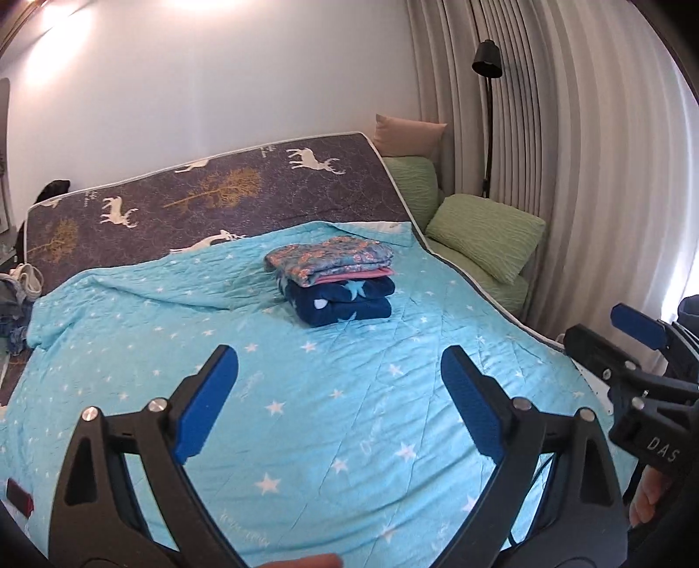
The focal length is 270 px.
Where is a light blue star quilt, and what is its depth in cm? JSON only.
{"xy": [350, 415], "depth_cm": 33.0}
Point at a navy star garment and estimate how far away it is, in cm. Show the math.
Position in the image: (345, 304)
Edges: (290, 303), (388, 300)
Apparent span = sqrt((388 - 290)^2 + (303 - 300)^2) = 98 px
Real span: about 20.5 cm
Distance from the camera = focal length * real span / apparent span = 270 * 20.5 / 98 = 56.5 cm
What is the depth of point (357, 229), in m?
1.01
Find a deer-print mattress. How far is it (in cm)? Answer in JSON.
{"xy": [245, 192], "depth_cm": 104.6}
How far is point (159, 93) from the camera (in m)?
0.89
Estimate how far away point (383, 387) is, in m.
0.38
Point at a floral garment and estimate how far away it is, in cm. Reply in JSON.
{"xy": [330, 260], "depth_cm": 49.7}
